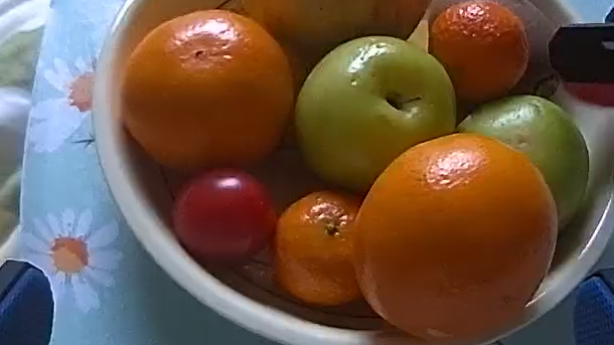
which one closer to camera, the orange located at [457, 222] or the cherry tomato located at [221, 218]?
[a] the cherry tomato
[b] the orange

[b] the orange

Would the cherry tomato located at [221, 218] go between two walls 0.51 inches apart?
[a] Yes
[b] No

[b] No

